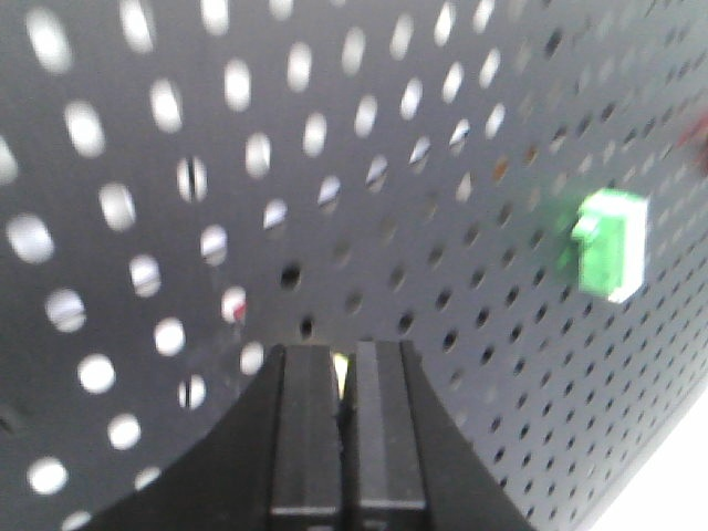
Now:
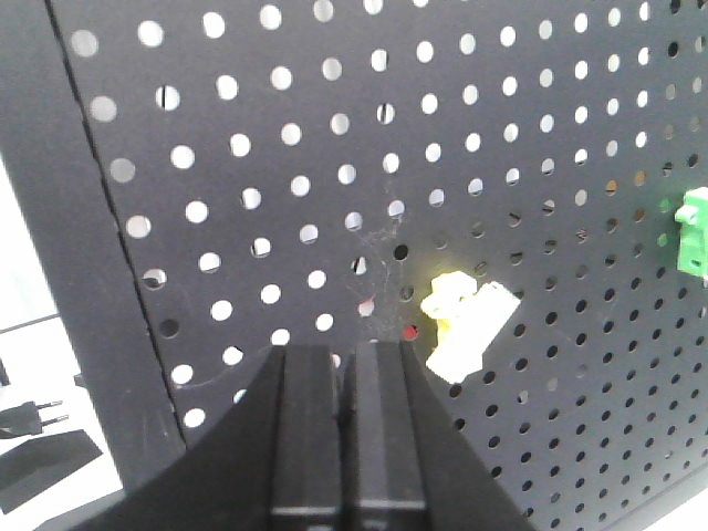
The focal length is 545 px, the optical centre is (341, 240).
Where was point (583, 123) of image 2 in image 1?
[463, 145]
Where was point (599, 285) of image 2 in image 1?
[503, 324]
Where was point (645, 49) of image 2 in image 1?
[523, 46]
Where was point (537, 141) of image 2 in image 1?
[412, 174]
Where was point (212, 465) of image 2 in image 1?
on the gripper
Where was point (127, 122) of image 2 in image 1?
out of view
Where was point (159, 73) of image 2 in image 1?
out of view
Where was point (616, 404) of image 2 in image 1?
[535, 441]
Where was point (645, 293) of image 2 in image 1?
[551, 319]
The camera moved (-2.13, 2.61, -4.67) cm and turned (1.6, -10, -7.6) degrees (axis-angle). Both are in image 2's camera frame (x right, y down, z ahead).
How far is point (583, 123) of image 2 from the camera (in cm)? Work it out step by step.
In image 1: (463, 145)
Lens distortion: small
With the camera's turn undone = (463, 145) rotated by (-1.6, 10, 7.6) degrees = (578, 180)
Disparity in y = 180 - 123 = 57 px
Pixels from centre = 180 - 240 = -60 px
Depth = (focal length · move down - pixels from centre · move ahead) / disparity = (545 · 2.61 - (-60) · (-4.67)) / 57 = (1422.45 - 280.2) / 57 = 1142.25 / 57 = 20.0 cm
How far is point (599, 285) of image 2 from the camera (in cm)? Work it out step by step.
In image 1: (503, 324)
Lens distortion: small
With the camera's turn undone = (503, 324) rotated by (-1.6, 10, 7.6) degrees = (599, 375)
Disparity in y = 375 - 285 = 90 px
Pixels from centre = 375 - 240 = 135 px
Depth = (focal length · move down - pixels from centre · move ahead) / disparity = (545 · 2.61 - 135 · (-4.67)) / 90 = (1422.45 - (-630.45)) / 90 = 2052.9 / 90 = 22.8 cm
